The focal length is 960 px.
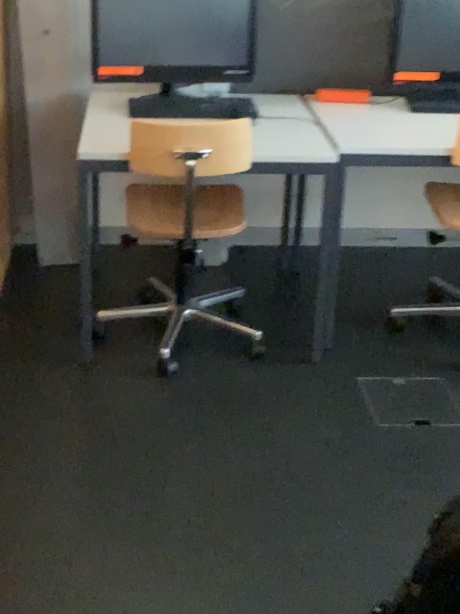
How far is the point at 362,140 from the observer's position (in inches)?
124

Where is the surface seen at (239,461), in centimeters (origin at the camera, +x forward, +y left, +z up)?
(275, -3, -43)

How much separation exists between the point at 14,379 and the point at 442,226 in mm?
1528

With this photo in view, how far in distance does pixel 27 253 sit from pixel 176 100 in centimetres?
131

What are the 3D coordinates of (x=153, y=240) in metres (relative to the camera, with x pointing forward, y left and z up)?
(3.22, 0.25, 0.22)

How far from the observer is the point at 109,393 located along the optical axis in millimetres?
3046

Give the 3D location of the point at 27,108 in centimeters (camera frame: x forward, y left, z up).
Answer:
(381, 82, 80)

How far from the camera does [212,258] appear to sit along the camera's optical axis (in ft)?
13.1

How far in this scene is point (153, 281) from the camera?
357cm

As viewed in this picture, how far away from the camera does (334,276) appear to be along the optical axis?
151 inches

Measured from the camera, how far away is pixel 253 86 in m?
3.62

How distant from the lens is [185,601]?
7.32 feet

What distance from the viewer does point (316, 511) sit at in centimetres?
256

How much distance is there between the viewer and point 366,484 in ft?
8.79
